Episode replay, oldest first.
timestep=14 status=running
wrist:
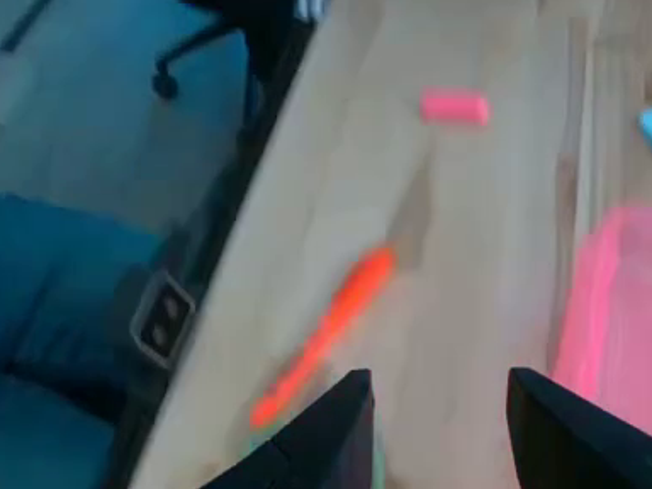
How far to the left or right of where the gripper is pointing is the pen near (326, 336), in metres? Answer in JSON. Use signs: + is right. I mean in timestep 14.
{"right_m": -0.051}
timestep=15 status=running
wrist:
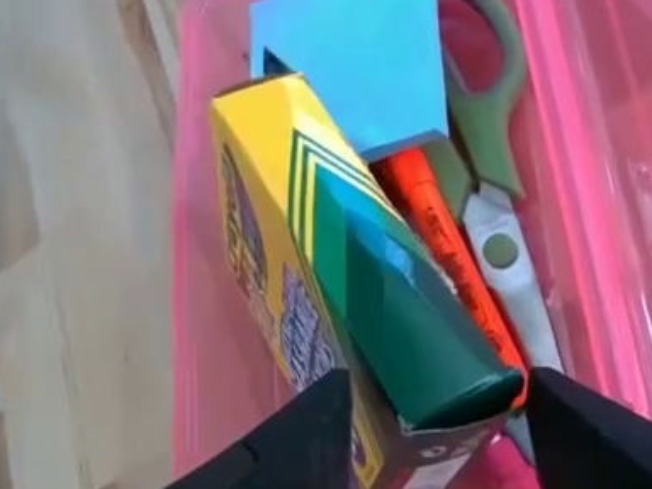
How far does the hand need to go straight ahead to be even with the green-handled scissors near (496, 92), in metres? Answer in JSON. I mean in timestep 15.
{"result_m": 0.107}
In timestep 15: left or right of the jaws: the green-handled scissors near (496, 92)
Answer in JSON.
{"result": "right"}
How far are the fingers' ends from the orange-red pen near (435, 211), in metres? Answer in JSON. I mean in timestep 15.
{"result_m": 0.076}
